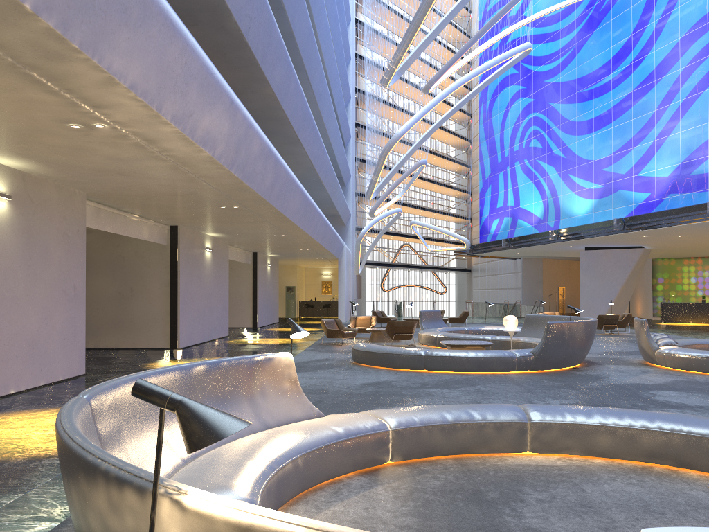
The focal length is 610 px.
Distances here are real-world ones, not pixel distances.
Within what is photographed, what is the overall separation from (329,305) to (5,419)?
31646mm

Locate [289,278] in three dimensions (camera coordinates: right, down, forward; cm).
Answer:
(-426, -58, 4037)

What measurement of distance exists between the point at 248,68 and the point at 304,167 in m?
11.1

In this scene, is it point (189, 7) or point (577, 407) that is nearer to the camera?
point (577, 407)

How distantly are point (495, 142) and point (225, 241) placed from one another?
24.1 meters

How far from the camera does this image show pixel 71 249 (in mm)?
11101

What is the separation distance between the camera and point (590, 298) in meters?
33.5

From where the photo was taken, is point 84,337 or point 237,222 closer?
point 84,337

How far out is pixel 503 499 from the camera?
4.54m

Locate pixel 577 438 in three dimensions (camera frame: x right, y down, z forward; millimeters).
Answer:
(2031, 1381, 5582)

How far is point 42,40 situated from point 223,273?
17.2 meters

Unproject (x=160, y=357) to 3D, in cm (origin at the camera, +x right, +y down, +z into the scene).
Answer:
(-471, 170, 1492)

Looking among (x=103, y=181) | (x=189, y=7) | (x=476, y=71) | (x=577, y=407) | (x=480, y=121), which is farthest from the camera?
(x=480, y=121)

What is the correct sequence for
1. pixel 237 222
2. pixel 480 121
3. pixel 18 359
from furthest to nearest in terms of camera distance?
pixel 480 121 → pixel 237 222 → pixel 18 359

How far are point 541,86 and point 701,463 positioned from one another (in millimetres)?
33223

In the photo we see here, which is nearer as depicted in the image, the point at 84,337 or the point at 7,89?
the point at 7,89

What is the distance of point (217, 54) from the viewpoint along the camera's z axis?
1333cm

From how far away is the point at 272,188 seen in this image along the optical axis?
12.7 m

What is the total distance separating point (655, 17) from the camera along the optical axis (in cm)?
2617

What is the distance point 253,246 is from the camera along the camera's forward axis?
2500 centimetres

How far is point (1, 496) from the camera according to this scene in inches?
182

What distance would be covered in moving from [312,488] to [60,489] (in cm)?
197

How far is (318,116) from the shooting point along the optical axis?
26518 mm
